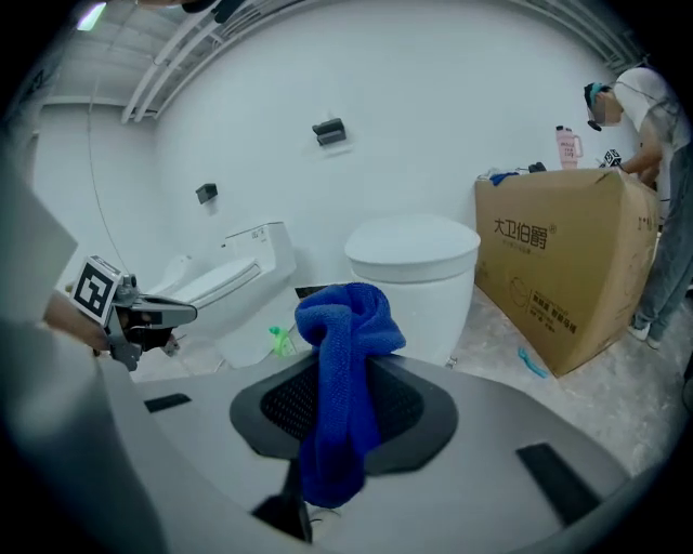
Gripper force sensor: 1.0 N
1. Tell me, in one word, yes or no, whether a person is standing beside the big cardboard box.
Yes
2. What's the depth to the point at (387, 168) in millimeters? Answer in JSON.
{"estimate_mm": 847}
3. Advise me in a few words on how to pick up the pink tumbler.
Grip its handle, keeping it upright.
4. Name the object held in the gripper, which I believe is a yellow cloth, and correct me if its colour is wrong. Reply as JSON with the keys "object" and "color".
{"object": "cloth", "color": "blue"}
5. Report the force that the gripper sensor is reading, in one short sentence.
The gripper force sensor reads 1.0 N.
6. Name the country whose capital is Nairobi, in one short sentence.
Nairobi is the capital of Kenya.
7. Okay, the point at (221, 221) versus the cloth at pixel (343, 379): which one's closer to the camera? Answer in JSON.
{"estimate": "cloth at pixel (343, 379)"}
